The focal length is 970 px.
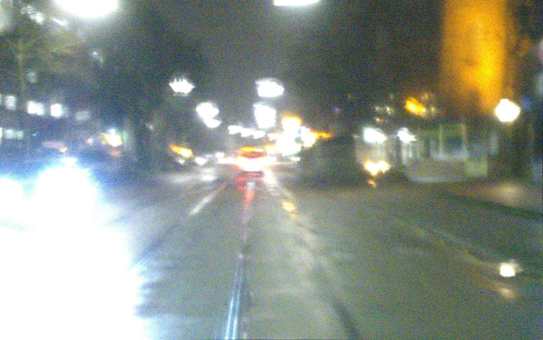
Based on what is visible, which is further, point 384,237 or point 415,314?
point 384,237

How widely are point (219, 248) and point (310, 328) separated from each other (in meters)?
7.04

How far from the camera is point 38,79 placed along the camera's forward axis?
150ft

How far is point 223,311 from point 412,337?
2030mm

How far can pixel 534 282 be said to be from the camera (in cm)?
1212

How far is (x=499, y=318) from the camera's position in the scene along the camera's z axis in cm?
926

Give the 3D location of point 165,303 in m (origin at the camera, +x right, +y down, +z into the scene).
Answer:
(-1.07, 1.40, 9.93)

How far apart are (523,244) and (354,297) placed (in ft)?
20.1

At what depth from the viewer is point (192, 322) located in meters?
8.71

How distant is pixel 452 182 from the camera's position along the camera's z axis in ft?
154

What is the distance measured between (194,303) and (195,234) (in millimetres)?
8246

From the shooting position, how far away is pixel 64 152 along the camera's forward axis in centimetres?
4613

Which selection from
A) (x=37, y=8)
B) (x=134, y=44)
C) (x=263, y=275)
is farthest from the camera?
(x=134, y=44)

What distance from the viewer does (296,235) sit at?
17927 millimetres

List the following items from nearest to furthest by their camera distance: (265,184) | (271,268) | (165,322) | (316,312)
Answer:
(165,322)
(316,312)
(271,268)
(265,184)

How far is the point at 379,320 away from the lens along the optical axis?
8857 millimetres

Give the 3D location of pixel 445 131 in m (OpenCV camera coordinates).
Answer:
(8.61, -1.68, 47.39)

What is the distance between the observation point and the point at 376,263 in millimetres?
13678

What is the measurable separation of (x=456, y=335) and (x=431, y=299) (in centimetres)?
202

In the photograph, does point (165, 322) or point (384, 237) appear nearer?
point (165, 322)

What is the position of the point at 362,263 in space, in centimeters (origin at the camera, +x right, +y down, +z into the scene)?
(128, 132, 1340)

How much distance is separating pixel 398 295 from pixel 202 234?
27.1ft

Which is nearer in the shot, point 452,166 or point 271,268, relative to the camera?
point 271,268
